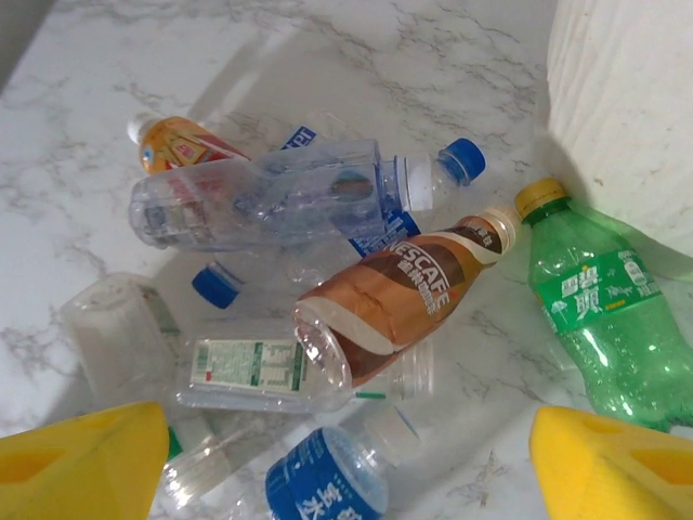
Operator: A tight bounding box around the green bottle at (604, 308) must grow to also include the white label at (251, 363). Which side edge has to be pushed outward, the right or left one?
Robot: Left.
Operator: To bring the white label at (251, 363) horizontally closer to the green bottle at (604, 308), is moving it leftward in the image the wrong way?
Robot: Yes.
